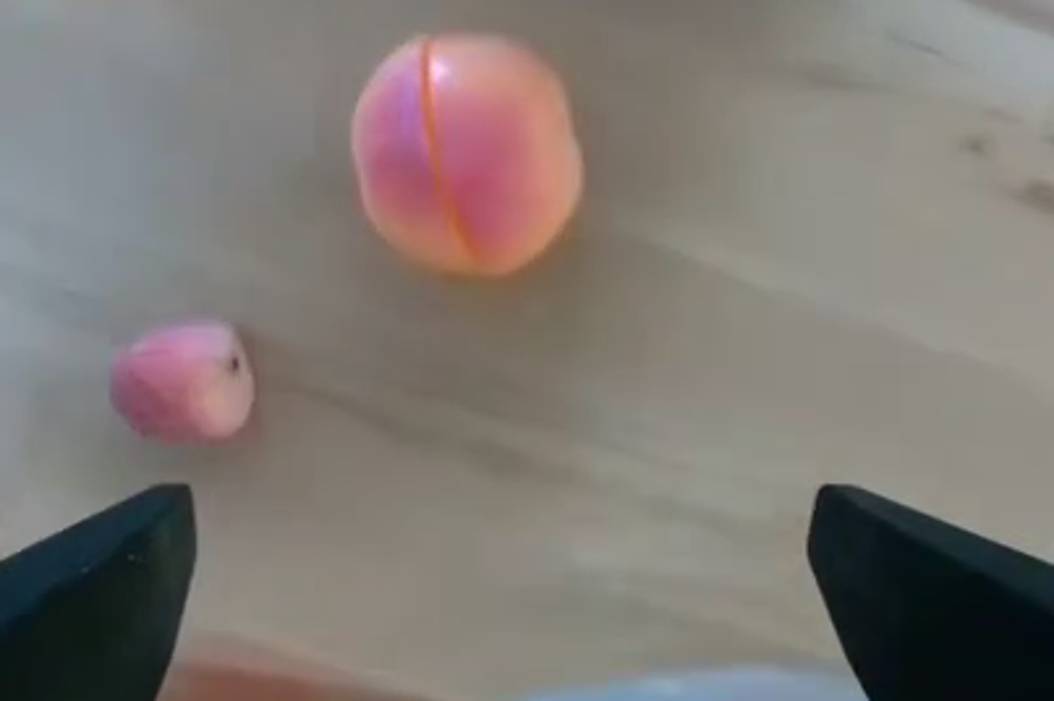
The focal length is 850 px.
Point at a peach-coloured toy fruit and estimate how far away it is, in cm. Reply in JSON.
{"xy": [466, 147], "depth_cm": 17.7}
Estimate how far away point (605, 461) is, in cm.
22.7
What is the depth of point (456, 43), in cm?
18.4
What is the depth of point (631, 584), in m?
0.230
